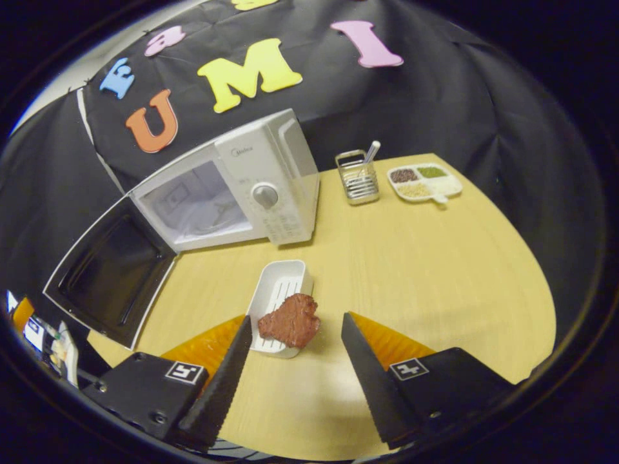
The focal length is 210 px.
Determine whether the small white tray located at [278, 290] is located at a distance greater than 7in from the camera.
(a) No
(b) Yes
b
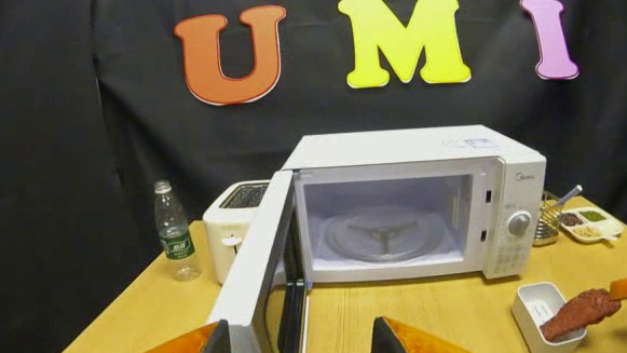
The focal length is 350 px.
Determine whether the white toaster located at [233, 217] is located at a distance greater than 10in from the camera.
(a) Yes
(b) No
a
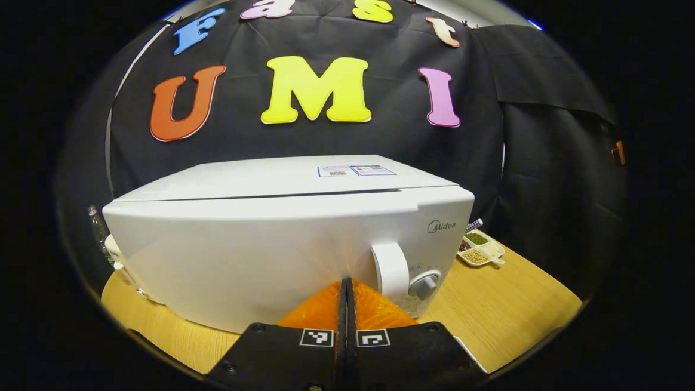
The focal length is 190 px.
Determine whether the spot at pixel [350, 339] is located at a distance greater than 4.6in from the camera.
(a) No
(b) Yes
a
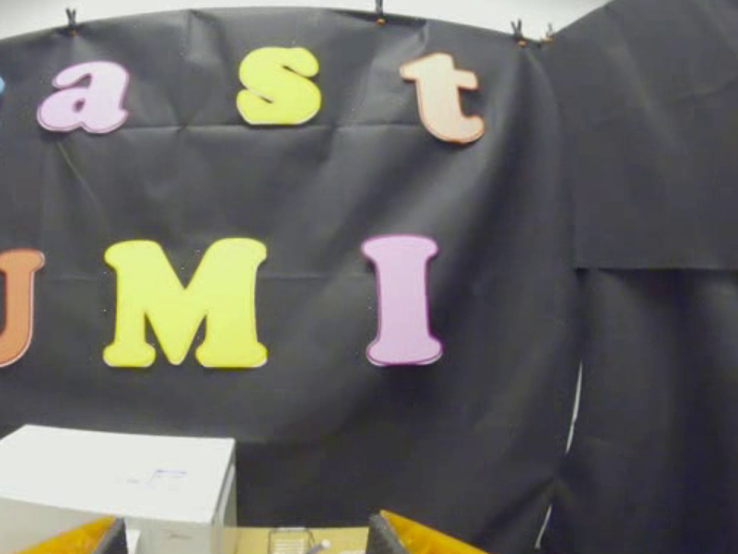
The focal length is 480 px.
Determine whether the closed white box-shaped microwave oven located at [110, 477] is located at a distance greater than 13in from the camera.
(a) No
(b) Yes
b
